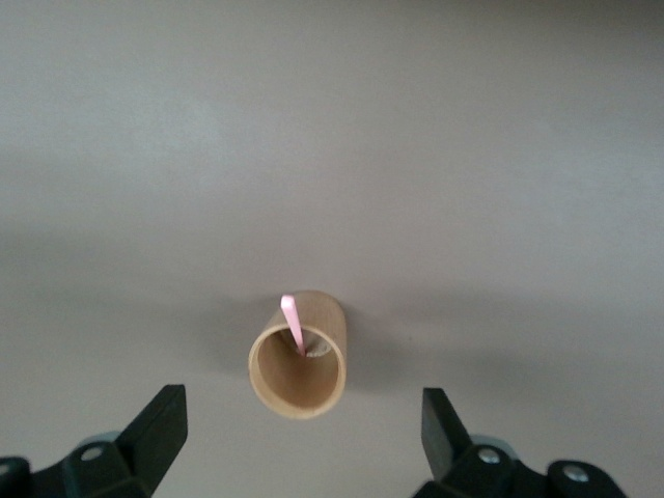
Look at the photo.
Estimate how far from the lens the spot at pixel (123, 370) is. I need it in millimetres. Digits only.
468

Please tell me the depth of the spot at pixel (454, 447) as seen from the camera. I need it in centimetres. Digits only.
11.4

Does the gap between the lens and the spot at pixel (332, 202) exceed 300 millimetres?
yes

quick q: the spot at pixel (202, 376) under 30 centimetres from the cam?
no

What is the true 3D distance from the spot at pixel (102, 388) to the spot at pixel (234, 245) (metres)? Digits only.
0.238

